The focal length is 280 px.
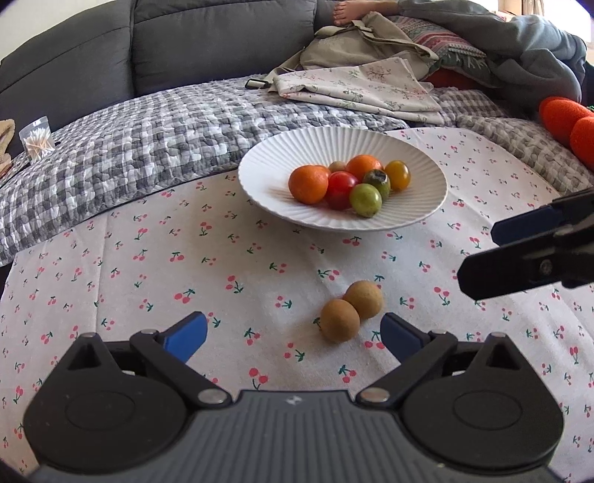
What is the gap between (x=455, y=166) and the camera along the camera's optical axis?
348 mm

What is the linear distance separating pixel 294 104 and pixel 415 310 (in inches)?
14.15

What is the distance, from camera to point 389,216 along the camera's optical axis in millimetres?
230

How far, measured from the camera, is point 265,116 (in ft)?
1.218

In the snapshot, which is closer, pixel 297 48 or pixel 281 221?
pixel 281 221

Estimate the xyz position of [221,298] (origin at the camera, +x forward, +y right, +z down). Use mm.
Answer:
(209, -56, 38)

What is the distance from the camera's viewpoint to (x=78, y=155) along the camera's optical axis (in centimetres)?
30.0

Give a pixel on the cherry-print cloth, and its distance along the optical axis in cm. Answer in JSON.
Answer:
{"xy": [260, 260], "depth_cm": 23.4}

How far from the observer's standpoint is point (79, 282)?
0.221 m

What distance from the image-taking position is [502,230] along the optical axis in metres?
0.130

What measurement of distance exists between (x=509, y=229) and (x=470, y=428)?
134 mm

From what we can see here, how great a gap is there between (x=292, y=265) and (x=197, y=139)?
23.0cm

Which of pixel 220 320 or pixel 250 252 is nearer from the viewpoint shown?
pixel 220 320

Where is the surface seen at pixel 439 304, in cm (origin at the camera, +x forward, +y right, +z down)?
(19.4, 11.5, 4.3)

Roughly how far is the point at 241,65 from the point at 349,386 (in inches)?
32.52

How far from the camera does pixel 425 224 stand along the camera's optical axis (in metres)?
0.262

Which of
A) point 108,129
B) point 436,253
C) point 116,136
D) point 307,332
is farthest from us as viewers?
point 108,129

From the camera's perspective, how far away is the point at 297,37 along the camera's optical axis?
667 millimetres
